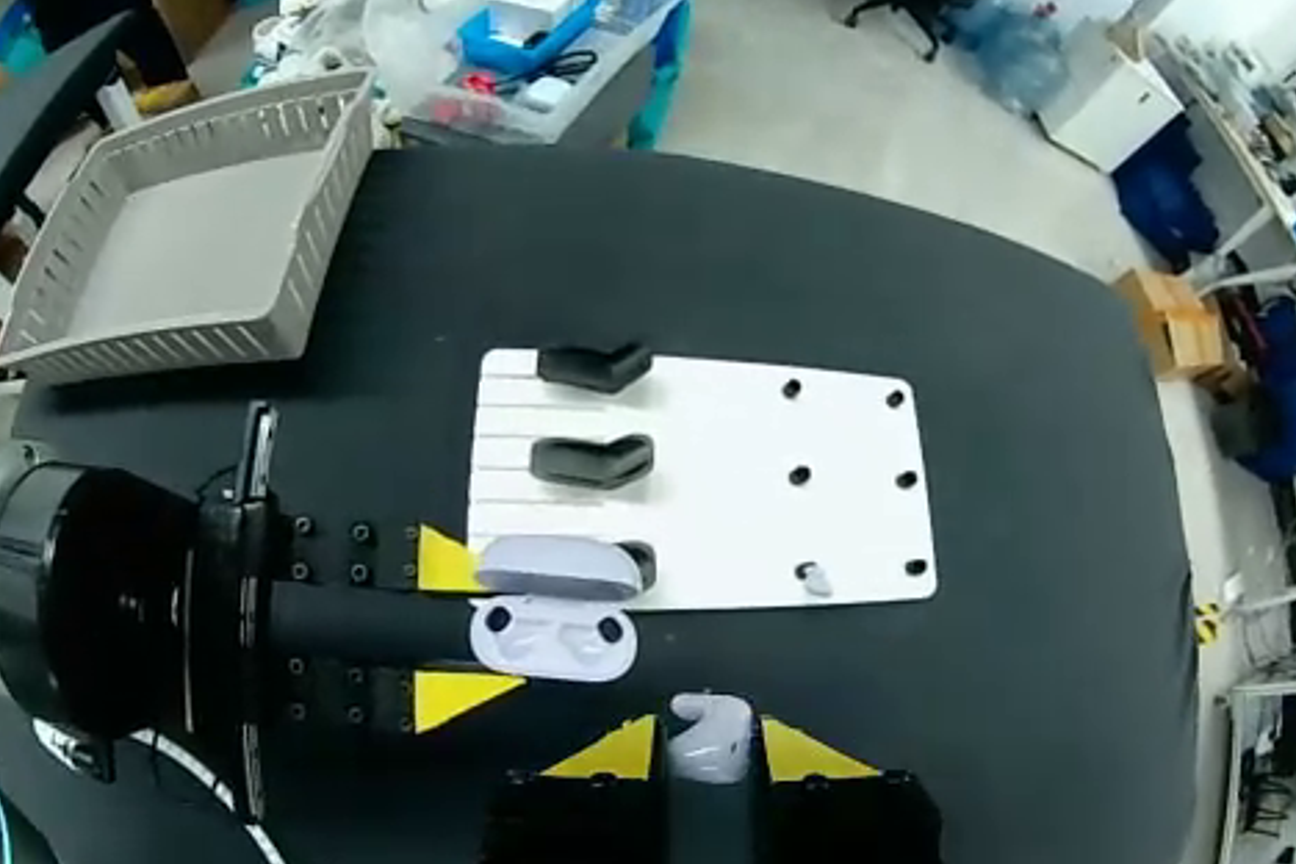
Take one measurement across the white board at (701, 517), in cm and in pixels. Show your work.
Real size ≈ 15.8 cm
Edge pixels: (698, 607), (709, 361)
Size in pixels = √((709 - 698)² + (607 - 361)²) = 246 px
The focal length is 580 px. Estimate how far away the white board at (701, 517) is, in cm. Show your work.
Distance = focal length × real size / size in pixels = 580 × 15.8 / 246 = 37.3 cm
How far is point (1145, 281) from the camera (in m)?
1.569
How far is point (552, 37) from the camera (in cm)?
52.8
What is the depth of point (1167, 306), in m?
1.555
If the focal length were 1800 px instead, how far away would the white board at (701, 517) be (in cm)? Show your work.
Distance = focal length × real size / size in pixels = 1800 × 15.8 / 246 = 115.6 cm
